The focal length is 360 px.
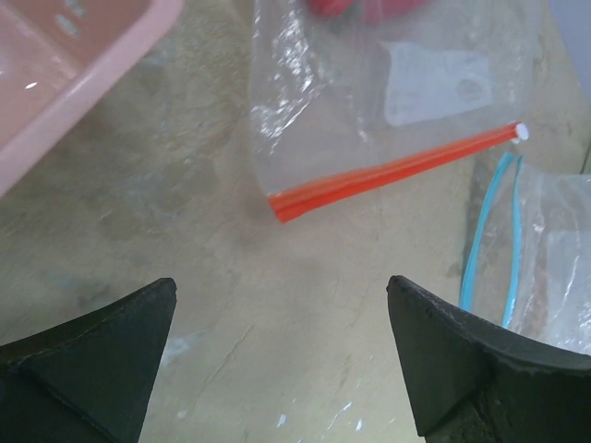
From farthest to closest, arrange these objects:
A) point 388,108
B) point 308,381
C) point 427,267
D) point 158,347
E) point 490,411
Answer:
1. point 427,267
2. point 388,108
3. point 308,381
4. point 158,347
5. point 490,411

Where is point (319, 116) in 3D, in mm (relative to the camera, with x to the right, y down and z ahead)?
(12, -64, 214)

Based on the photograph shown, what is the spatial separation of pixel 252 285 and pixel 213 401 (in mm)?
62

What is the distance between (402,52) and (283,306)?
19.3 centimetres

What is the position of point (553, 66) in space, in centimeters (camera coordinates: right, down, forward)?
(29.8, -18.6, 41.7)

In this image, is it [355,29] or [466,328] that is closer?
[466,328]

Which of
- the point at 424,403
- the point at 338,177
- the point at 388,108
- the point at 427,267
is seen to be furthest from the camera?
the point at 427,267

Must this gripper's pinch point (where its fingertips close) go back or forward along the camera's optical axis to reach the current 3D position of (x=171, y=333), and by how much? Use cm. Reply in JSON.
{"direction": "forward", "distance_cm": 2.0}

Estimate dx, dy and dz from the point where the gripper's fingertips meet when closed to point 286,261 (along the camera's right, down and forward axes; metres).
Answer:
(0.001, -0.004, 0.058)

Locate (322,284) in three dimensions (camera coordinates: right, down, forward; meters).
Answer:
(0.014, 0.037, 0.223)

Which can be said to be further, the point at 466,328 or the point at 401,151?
the point at 401,151

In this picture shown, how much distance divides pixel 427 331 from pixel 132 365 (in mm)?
90

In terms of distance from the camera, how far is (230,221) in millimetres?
183

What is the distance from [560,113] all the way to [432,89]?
279mm

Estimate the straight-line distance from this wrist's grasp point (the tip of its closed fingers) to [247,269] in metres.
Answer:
0.047

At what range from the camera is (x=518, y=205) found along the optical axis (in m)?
0.356

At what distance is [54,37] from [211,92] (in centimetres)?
6.5

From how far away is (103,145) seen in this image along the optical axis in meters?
0.147

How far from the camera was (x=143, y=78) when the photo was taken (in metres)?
0.154

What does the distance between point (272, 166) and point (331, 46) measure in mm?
85

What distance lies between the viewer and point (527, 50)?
0.375 metres

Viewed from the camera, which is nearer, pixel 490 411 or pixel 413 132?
pixel 490 411

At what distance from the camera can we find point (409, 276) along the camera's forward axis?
0.276 metres

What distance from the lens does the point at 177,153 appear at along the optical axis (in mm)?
165

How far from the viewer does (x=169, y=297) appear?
14.1 centimetres

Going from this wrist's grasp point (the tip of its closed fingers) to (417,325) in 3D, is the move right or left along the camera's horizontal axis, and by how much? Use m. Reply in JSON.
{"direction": "right", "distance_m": 0.045}

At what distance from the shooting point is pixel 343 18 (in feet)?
0.718
